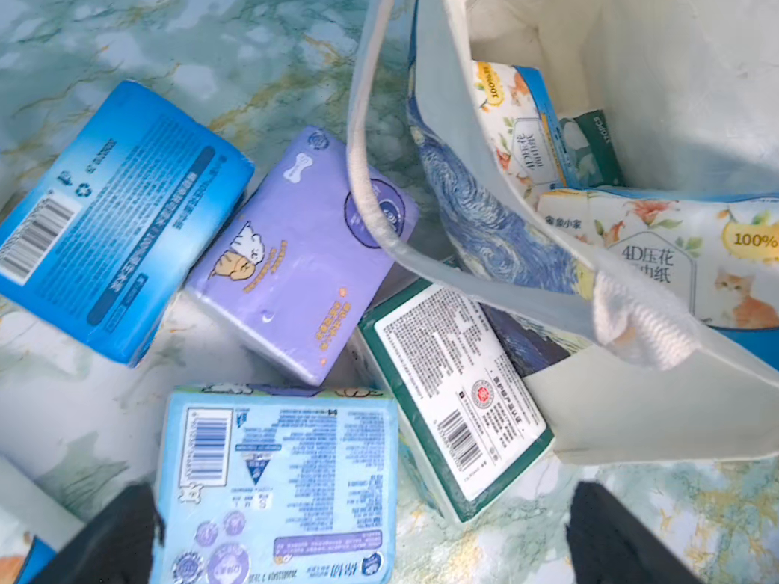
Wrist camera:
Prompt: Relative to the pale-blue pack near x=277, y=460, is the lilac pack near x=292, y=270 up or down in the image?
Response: Up

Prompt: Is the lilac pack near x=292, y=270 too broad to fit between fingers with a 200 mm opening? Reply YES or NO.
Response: NO

